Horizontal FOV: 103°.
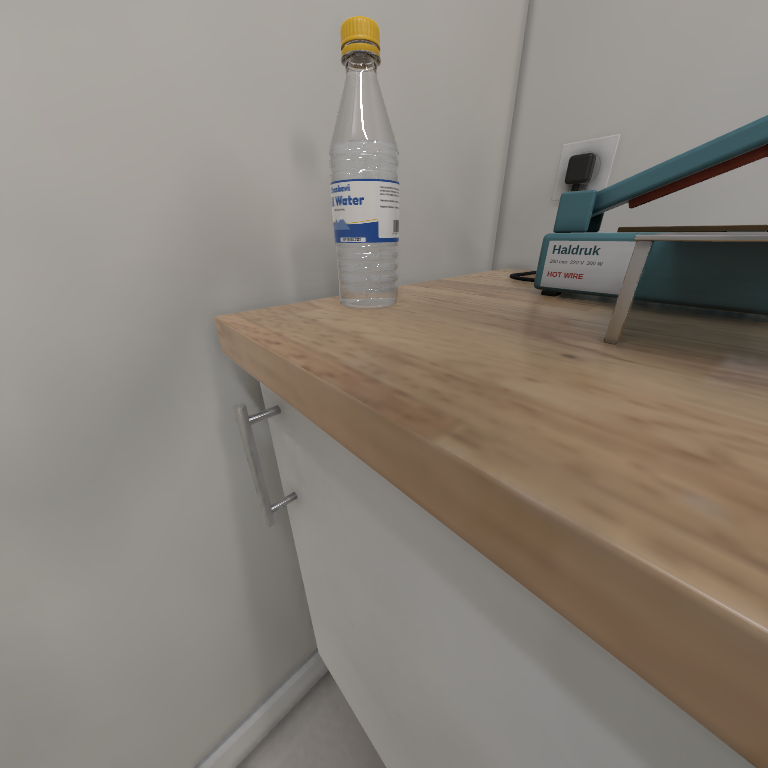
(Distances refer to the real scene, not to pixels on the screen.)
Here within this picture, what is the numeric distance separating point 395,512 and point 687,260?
33.7 centimetres

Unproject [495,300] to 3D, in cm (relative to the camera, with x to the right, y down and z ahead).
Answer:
(12.8, -9.6, 34.8)

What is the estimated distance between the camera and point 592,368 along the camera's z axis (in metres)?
0.175

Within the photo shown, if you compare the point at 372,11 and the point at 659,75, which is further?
the point at 659,75

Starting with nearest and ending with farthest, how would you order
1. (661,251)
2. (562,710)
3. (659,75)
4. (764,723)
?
1. (764,723)
2. (562,710)
3. (661,251)
4. (659,75)

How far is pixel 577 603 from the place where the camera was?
90mm

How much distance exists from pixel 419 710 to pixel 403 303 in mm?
417

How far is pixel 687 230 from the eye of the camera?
0.939ft

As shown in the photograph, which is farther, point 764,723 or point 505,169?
point 505,169

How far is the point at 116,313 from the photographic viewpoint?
27.0 centimetres

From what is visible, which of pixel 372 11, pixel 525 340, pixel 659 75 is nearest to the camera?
pixel 525 340

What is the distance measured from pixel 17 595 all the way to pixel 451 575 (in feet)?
1.350

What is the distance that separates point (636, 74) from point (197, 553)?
0.900 metres

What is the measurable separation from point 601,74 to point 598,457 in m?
0.651

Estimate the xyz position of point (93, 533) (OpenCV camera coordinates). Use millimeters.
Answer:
(-301, 155, 313)

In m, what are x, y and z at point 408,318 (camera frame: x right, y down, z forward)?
(0.023, -0.061, 0.280)

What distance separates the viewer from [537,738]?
6.85 inches

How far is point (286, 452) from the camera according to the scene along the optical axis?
358 millimetres

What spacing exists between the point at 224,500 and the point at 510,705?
14.45 inches

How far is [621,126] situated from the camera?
455mm

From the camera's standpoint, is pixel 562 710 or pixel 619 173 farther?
pixel 619 173

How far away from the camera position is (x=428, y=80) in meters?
0.409

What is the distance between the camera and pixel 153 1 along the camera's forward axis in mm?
228
